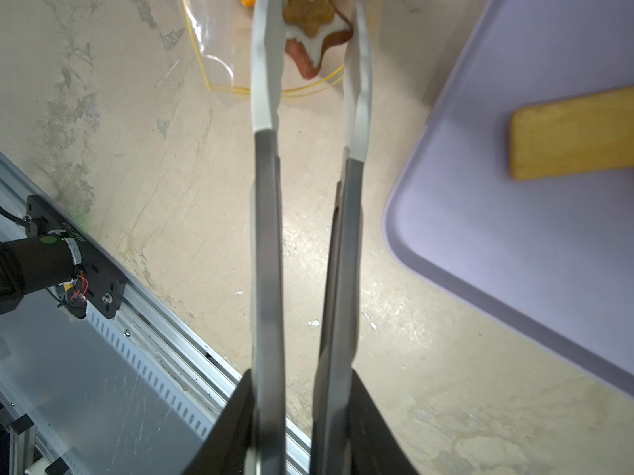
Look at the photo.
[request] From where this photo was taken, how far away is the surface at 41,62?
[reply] Approx. 0.298 meters.
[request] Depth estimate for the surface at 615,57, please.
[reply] Approx. 0.145 meters.
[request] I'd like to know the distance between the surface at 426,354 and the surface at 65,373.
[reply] Approx. 0.580 meters.
